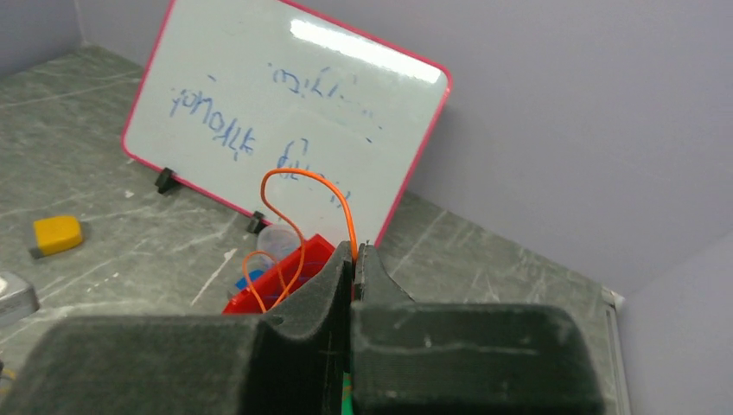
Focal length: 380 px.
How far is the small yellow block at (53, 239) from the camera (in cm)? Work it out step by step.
Real span ≈ 4.5 cm
Endpoints: (49, 218), (57, 252)
Apparent span = √((57 - 49)² + (252 - 218)²) = 35 px
Distance from the camera = focal length · real span / apparent span = 380 · 4.5 / 35 = 48.9 cm
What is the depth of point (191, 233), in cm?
53.3
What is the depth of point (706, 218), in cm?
56.6
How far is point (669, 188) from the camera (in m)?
0.559
